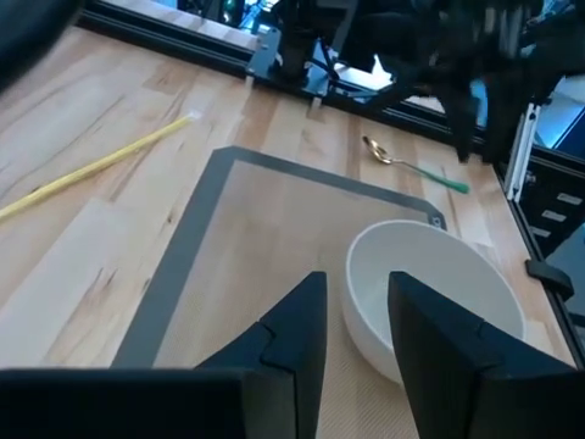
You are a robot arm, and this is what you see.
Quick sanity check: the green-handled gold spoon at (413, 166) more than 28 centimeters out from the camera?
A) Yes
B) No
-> A)
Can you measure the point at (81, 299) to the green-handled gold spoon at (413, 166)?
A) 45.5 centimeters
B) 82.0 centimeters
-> A)
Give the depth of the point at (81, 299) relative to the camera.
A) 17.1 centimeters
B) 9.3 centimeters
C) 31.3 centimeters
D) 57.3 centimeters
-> C)
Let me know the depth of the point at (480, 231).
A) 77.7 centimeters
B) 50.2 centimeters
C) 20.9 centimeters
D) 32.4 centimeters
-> B)
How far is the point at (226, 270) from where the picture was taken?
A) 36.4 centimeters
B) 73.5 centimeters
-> A)
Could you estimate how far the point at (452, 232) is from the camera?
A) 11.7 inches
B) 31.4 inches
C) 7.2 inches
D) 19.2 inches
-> D)
